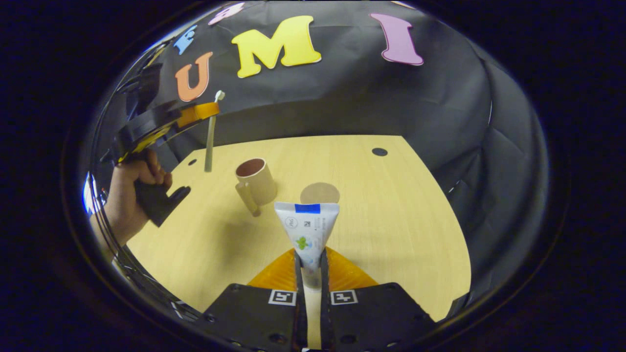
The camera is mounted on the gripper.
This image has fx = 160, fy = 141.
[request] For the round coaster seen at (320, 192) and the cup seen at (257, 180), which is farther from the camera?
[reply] Seen from the camera, of the round coaster seen at (320, 192) and the cup seen at (257, 180) the further one is the round coaster.
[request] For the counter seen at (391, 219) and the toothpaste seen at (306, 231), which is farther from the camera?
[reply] Seen from the camera, of the counter seen at (391, 219) and the toothpaste seen at (306, 231) the further one is the counter.
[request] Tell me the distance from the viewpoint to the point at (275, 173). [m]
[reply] The point at (275, 173) sits 0.438 m from the camera.
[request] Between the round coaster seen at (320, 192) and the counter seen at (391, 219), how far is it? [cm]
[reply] Measured point to point, the counter seen at (391, 219) and the round coaster seen at (320, 192) are 17.5 cm apart.
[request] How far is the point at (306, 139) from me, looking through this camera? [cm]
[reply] The point at (306, 139) appears at a camera distance of 59.2 cm.
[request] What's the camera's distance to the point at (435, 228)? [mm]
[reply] The camera is separated from the point at (435, 228) by 245 mm.
